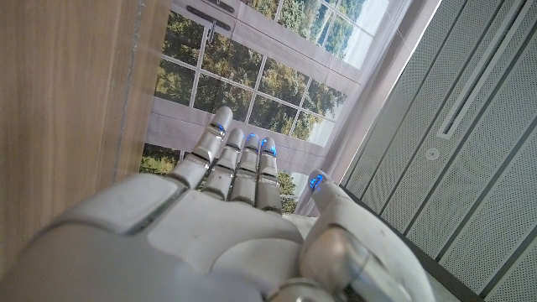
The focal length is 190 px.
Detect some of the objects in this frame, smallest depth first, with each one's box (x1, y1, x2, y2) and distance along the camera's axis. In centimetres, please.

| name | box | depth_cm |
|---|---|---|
| grey perforated metal panel | [362, 0, 503, 213] | 117.6 |
| grey perforated metal panel | [382, 0, 537, 232] | 121.4 |
| grey perforated metal panel | [347, 0, 466, 197] | 139.7 |

